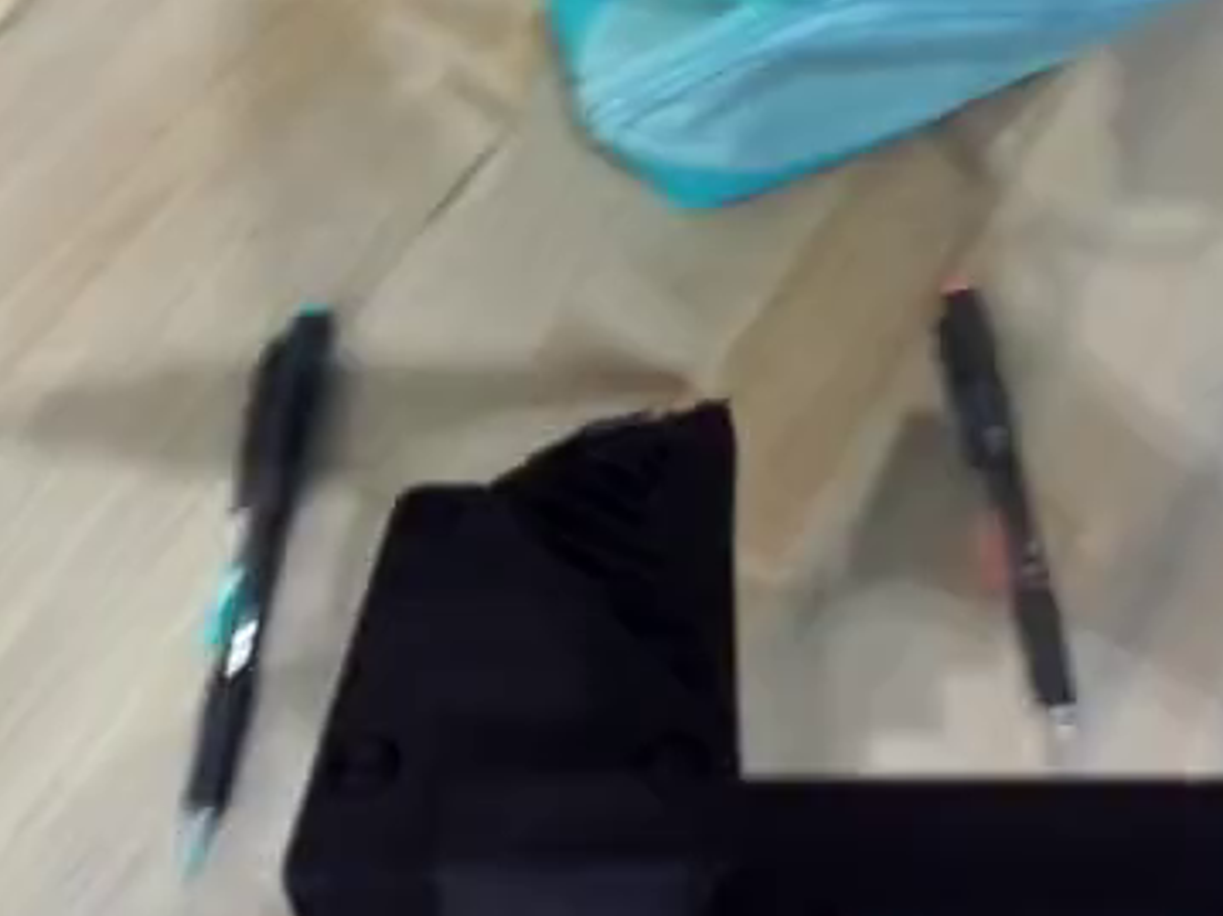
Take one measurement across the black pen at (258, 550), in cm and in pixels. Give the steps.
Actual span ≈ 14.1 cm
Opposite edges: (195, 868), (306, 310)
Span in pixels = sqrt((306 - 195)^2 + (868 - 310)^2) = 569 px
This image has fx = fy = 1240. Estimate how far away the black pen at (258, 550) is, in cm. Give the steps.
Distance from the camera = focal length * actual span / span in pixels = 1240 * 14.1 / 569 = 30.7 cm
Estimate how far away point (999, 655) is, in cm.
37.2
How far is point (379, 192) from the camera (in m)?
0.345
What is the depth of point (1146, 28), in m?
0.429
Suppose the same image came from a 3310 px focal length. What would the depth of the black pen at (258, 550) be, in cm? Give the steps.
Distance from the camera = focal length * actual span / span in pixels = 3310 * 14.1 / 569 = 82.0 cm
